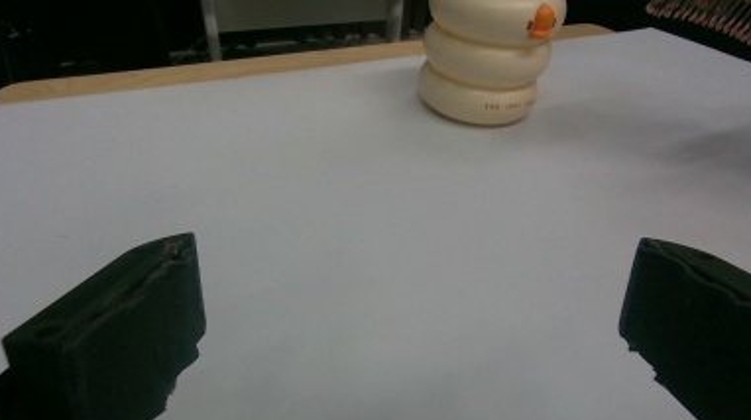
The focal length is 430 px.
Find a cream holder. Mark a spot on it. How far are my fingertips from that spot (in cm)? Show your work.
Where the fingertips would meet: pixel (408, 264), depth ≈ 11.4 cm
Cream holder: pixel (490, 59), depth ≈ 31.4 cm
Forward = object depth − fingertip depth = 31.4 − 11.4 = 20.0 cm
Right of the fingertips ≈ 7.8 cm
Down from the fingertips ≈ -13.8 cm
Distance = √(forward² + right² + down²) = √(20.0² + 7.8² + (-13.8)²) = 25.5 cm
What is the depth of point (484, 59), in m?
0.314
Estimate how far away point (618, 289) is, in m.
0.229
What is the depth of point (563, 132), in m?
0.357
